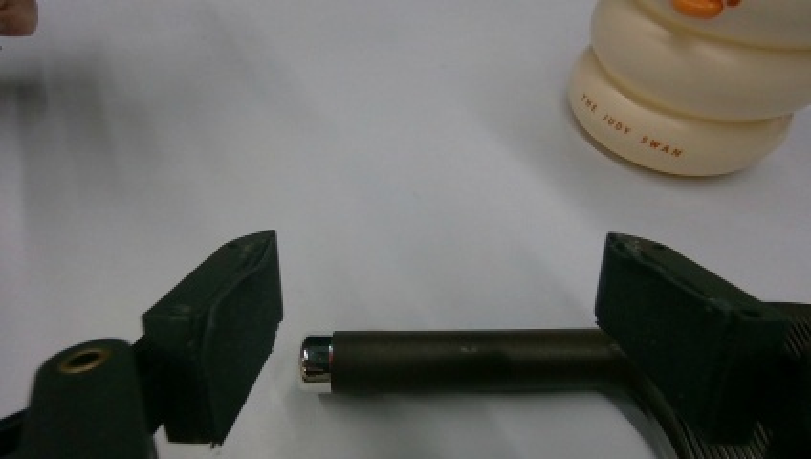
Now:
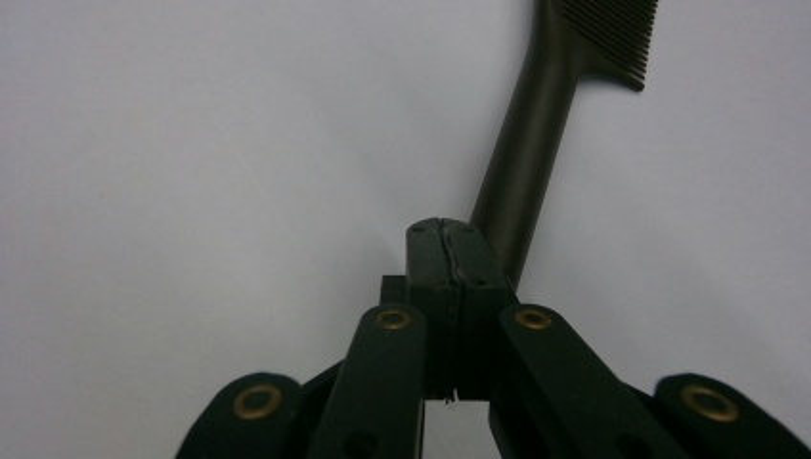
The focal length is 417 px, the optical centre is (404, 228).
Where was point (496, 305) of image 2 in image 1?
on the gripper
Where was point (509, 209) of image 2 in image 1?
moved
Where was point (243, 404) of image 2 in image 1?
on the gripper
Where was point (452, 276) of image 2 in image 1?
on the gripper
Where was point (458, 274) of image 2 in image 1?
on the gripper
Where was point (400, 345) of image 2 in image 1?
on the gripper
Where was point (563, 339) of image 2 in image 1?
on the gripper
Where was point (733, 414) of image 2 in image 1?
on the gripper
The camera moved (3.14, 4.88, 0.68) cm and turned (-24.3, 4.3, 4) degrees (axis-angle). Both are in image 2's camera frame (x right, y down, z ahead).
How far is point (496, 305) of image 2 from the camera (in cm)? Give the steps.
Same point in image 1: it moves with the camera, so can't triangulate
Depth by eye ~ 7.2 cm
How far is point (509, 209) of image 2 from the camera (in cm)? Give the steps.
Same point in image 1: it moved, so can't triangulate
Depth by eye ~ 10.2 cm
